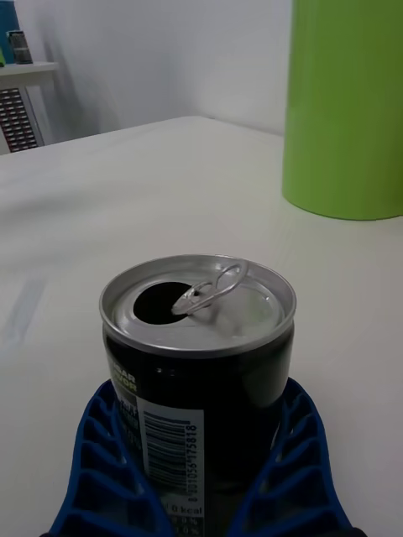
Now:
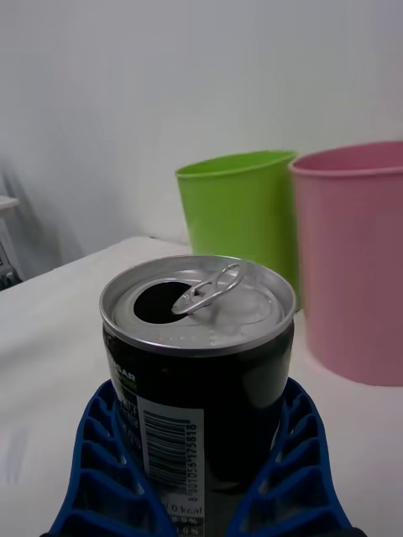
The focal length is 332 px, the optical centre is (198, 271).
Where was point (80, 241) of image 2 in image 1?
[122, 123]
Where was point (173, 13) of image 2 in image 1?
out of view
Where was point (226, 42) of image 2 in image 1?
out of view
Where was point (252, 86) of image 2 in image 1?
out of view
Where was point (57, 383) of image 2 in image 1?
[85, 241]
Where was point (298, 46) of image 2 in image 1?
out of view
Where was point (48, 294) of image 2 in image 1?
[83, 156]
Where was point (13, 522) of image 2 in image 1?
[13, 386]
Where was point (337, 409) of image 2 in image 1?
out of view
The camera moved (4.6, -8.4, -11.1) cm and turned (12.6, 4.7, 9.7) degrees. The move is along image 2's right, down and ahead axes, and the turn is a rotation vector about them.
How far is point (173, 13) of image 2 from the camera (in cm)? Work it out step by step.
Match in image 1: out of view, so can't triangulate
Depth ≈ 56.6 cm
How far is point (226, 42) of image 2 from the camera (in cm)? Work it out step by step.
Match in image 1: out of view, so can't triangulate
Depth ≈ 51.6 cm
